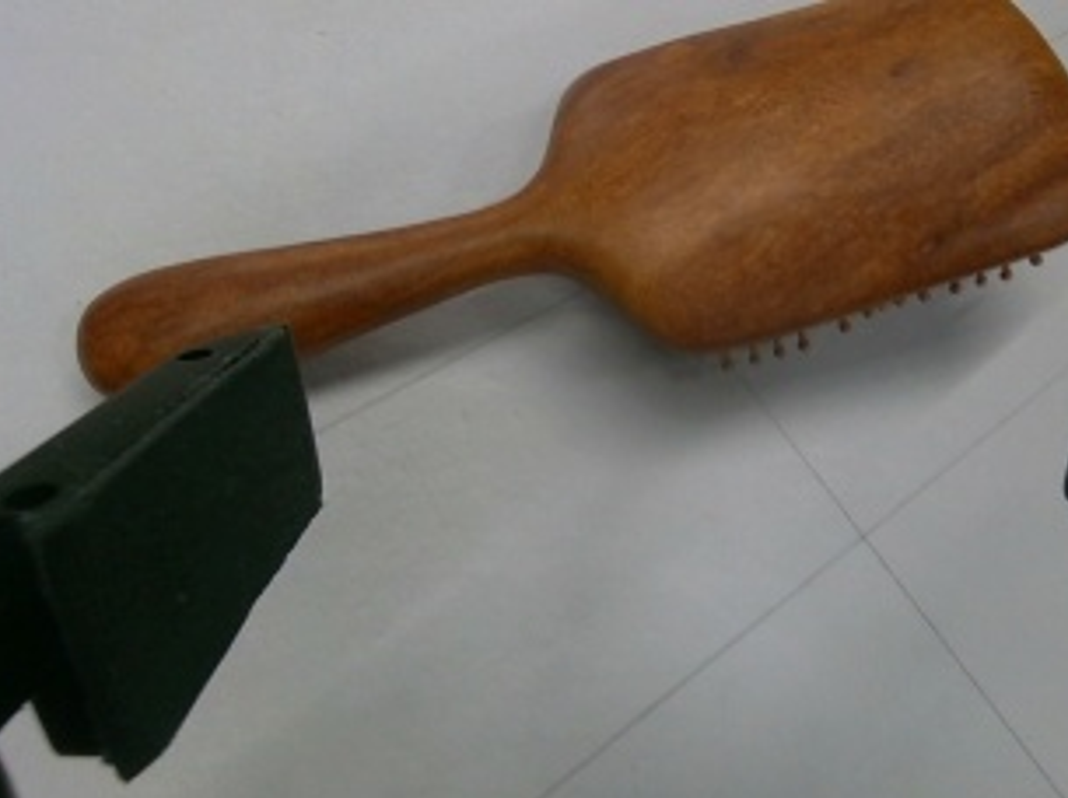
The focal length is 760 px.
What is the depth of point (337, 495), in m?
0.169
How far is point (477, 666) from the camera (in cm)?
16.3
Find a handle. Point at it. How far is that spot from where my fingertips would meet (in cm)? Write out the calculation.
Where the fingertips would meet: at (678, 387), depth ≈ 10.8 cm
Handle: at (337, 288), depth ≈ 16.4 cm
Ahead = object depth - fingertip depth = 16.4 - 10.8 = 5.6 cm
Right of the fingertips ≈ -7.1 cm
Down from the fingertips ≈ -2.4 cm
Total distance = √(ahead² + right² + down²) = √(5.6² + (-7.1)² + (-2.4)²) = 9.4 cm
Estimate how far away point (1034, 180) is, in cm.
17.3
